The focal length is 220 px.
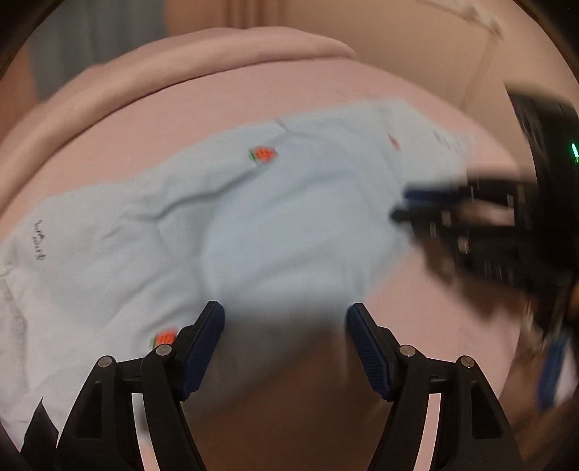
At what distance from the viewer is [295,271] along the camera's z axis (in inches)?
5.11

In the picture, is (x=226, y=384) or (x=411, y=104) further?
(x=411, y=104)

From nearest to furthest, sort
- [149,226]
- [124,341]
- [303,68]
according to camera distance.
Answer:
[124,341]
[149,226]
[303,68]

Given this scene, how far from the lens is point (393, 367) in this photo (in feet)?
0.208

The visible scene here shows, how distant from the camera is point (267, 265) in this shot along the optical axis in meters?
0.129

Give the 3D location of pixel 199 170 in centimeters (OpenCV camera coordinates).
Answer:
(-7.2, -5.9, 15.9)

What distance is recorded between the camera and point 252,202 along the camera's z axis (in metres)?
0.151

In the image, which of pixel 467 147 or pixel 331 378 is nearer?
pixel 331 378

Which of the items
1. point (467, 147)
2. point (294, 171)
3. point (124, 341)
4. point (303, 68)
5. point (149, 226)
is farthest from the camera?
point (303, 68)

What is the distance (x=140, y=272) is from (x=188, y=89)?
332 millimetres

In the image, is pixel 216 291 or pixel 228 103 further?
pixel 228 103

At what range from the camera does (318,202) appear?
0.507 ft

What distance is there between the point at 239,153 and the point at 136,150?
5.54 inches

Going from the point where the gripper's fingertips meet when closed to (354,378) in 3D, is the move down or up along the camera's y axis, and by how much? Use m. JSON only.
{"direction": "down", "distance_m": 0.037}

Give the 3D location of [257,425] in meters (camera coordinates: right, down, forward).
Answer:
(-0.017, 0.092, 0.087)

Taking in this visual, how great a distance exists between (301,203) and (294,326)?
0.082 m

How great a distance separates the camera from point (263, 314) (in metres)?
0.118

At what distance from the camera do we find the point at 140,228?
0.436 feet

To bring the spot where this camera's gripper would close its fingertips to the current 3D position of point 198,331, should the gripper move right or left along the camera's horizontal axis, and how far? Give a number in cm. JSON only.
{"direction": "left", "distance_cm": 3.8}

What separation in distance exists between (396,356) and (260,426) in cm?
7.8

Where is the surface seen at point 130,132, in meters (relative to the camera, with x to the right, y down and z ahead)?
(-0.214, -0.153, 0.215)

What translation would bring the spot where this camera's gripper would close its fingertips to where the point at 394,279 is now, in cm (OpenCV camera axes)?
(6.7, -1.3, 0.3)

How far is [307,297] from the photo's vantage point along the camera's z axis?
12.4 cm

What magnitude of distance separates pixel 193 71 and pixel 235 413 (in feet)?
1.617

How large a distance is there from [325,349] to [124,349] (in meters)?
0.117

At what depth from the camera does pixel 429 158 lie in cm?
20.4

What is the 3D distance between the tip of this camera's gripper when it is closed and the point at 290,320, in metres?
0.014
